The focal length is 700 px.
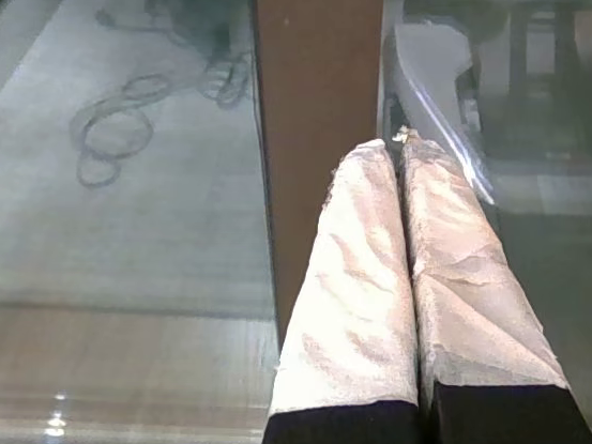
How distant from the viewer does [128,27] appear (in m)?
0.505

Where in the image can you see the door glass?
(589, 128)

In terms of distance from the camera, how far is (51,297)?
0.766 metres

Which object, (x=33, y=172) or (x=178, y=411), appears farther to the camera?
(x=178, y=411)

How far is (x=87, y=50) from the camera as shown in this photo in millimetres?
525

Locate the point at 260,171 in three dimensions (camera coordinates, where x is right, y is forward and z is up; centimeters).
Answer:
(-3.0, 60.2, 4.4)

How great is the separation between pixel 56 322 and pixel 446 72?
0.524m

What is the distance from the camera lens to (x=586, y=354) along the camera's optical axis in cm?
83.6

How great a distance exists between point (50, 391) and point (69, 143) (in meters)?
0.454

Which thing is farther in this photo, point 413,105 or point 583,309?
point 583,309

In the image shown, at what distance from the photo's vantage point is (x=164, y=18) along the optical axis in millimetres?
497

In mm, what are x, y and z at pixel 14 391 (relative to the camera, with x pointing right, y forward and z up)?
(-366, 930, -220)

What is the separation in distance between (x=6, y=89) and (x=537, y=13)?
41.2 centimetres

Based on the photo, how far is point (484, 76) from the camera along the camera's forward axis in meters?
0.536

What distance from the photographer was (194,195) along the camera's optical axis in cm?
63.2

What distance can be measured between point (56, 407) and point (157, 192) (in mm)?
481

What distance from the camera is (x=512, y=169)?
611 mm
